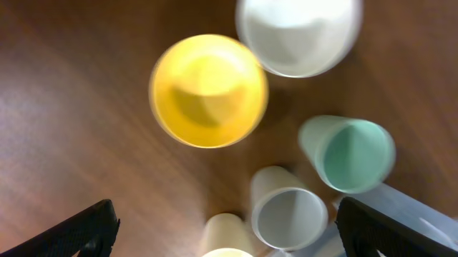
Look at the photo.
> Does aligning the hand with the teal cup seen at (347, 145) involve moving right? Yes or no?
Yes.
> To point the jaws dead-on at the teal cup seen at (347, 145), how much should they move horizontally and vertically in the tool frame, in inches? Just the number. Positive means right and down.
5.3, 2.4
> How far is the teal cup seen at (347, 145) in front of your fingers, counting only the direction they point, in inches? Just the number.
6.2
